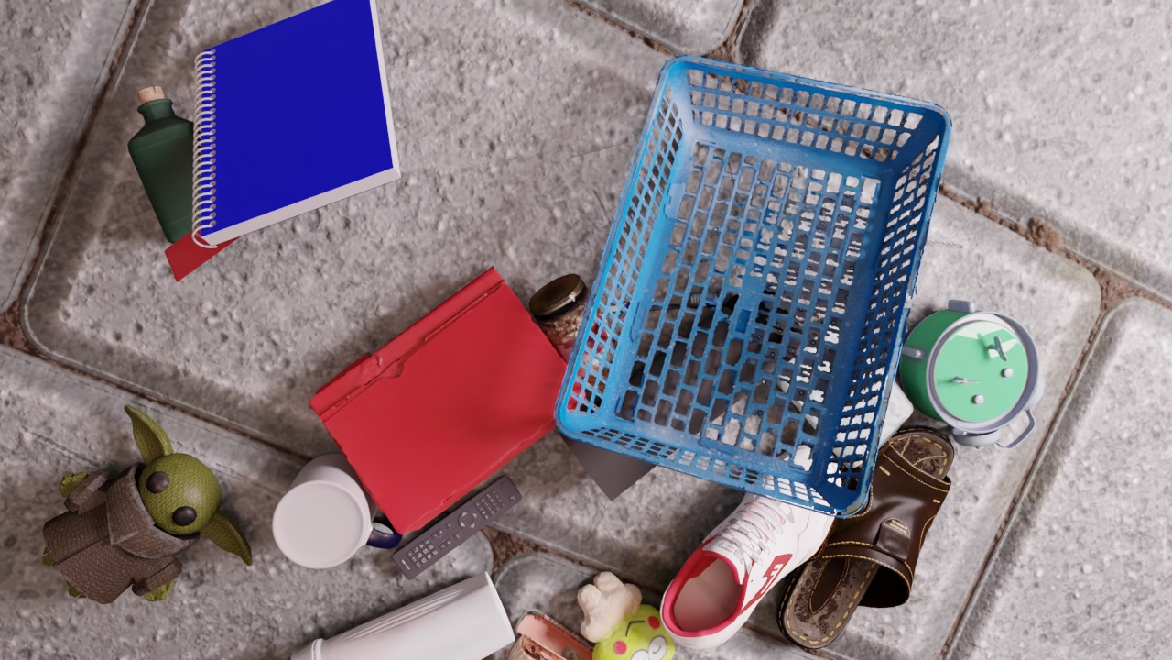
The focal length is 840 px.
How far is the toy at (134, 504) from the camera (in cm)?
75.3
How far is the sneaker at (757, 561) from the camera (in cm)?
81.3
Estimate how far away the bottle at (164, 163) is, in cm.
73.4
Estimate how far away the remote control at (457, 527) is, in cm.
82.8
